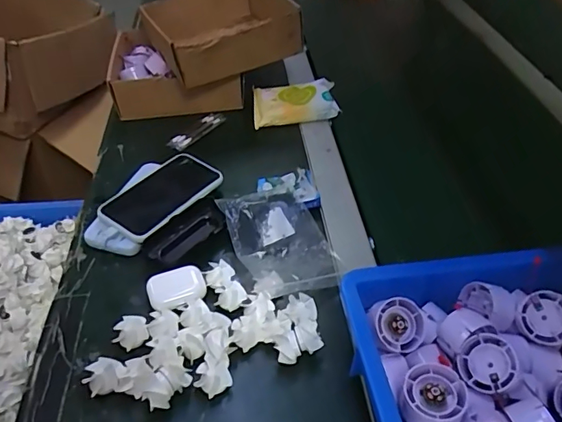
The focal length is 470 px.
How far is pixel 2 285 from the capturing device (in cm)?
72.6

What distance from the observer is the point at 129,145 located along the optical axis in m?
0.724

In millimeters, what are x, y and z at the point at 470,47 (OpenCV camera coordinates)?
(430, -371, 1070)

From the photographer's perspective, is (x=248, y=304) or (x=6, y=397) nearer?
(x=248, y=304)

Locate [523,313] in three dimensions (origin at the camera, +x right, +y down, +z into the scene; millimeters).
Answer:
(221, 94, 430)

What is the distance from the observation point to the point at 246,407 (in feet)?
1.393

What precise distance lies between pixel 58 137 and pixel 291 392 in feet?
3.778

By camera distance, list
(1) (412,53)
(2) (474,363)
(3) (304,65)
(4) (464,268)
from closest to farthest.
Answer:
1. (2) (474,363)
2. (4) (464,268)
3. (3) (304,65)
4. (1) (412,53)

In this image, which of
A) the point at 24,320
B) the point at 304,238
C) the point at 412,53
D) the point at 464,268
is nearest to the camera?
the point at 464,268

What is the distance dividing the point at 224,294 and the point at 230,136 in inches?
12.33

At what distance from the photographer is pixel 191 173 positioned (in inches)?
24.80

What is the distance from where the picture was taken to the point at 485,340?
1.301 ft

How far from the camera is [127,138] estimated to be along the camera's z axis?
0.736 m

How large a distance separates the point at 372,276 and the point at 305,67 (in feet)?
1.806

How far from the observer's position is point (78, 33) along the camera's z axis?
1.304 m

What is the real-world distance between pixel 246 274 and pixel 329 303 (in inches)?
4.03

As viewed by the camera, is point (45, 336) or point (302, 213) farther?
point (302, 213)

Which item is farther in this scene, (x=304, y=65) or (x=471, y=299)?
(x=304, y=65)

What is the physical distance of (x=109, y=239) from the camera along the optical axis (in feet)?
1.780

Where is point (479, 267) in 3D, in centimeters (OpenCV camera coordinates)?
(19.2, 5.5, 45.4)

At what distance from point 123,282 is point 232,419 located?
199 millimetres

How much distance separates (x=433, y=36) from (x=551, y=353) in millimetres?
1083

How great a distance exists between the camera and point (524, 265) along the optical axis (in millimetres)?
457
